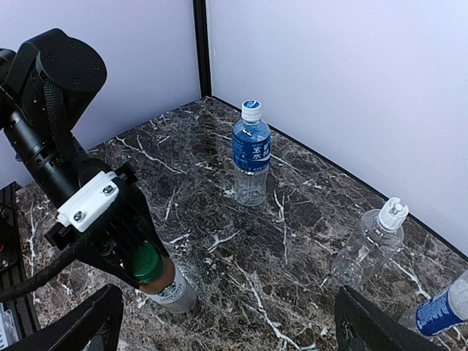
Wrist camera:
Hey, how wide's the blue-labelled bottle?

Approximately 2.5 inches.

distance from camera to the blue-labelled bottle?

Approximately 15.7 inches.

